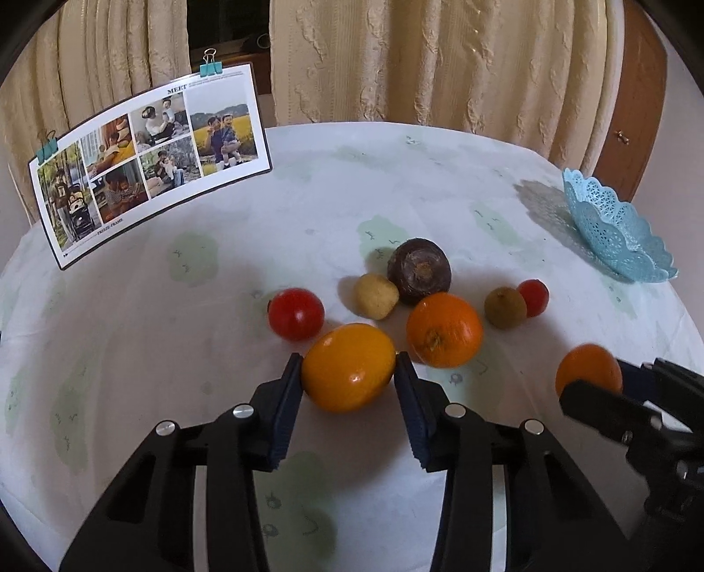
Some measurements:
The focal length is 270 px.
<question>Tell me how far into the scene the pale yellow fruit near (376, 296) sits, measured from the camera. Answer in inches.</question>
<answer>6 in</answer>
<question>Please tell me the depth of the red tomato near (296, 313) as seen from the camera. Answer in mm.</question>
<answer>134 mm</answer>
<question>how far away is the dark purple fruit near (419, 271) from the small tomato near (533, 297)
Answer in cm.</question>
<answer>8 cm</answer>
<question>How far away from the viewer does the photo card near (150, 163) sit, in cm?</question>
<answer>21 cm</answer>
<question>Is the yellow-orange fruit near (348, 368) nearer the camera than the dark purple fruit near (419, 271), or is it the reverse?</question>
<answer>the yellow-orange fruit</answer>
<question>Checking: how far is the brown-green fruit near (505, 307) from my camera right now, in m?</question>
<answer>0.15 m</answer>
